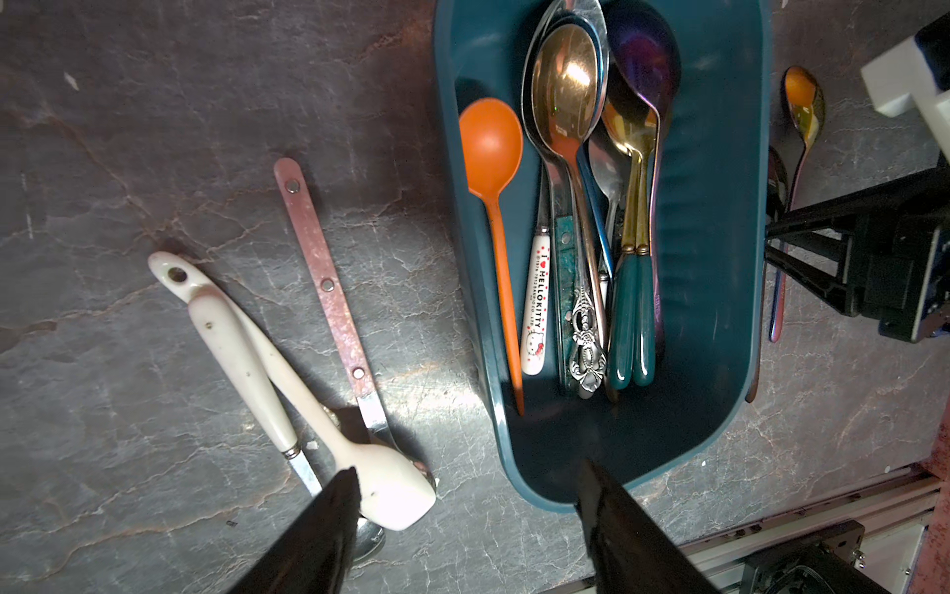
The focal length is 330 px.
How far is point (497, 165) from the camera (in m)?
0.178
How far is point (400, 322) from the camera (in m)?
0.191
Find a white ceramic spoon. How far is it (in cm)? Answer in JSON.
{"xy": [397, 493], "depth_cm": 18.1}
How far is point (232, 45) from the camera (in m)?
0.146
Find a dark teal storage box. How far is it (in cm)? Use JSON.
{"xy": [668, 419], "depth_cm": 21.0}
